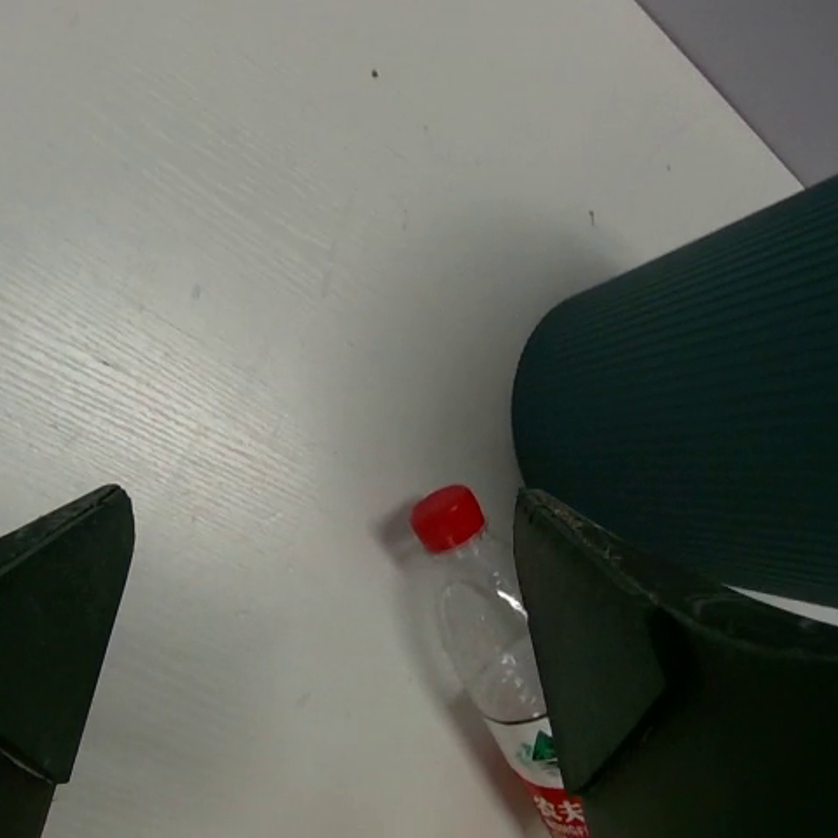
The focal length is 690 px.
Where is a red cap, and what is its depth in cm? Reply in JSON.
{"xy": [449, 519], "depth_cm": 30.2}
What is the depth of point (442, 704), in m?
0.341
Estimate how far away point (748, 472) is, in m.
0.249
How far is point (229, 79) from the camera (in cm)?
32.1
